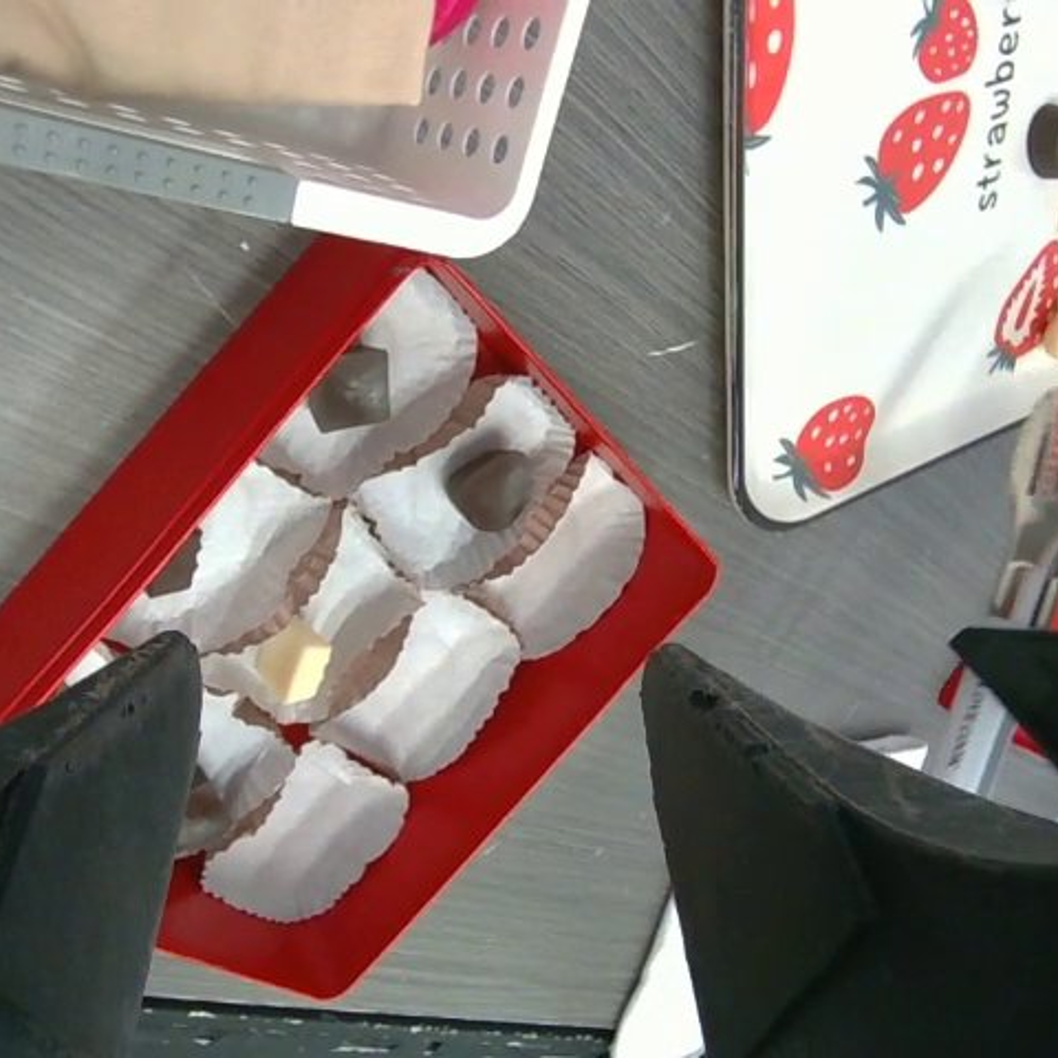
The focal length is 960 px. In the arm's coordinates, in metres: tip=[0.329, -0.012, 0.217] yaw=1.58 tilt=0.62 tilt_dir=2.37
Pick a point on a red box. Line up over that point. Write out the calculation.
Red box: pixel (142, 497)
Spot straight below the gripper: (149, 353)
Error right in the picture ~ -0.012 m
Error up in the picture ~ -0.038 m
Picture right, in the arm's axes = (cos(yaw), sin(yaw)) = (cos(1.58), sin(1.58)) = (-0.009, 1.000)
Picture up, in the arm's axes = (-sin(yaw), cos(yaw)) = (-1.000, -0.009)
Move = error right * picture right + error up * picture up = -0.012 * (-0.009, 1.000) + (-0.038) * (-1.000, -0.009) = (0.038, -0.012) m
Target = tip + move = (0.329, -0.012) + (0.038, -0.012) = (0.367, -0.024) m
Length of the move = sqrt(0.038**2 + (-0.012)**2) = 0.040 m
Lined up before the move (within 0.02 m)? 0.040 >= 0.02, so no
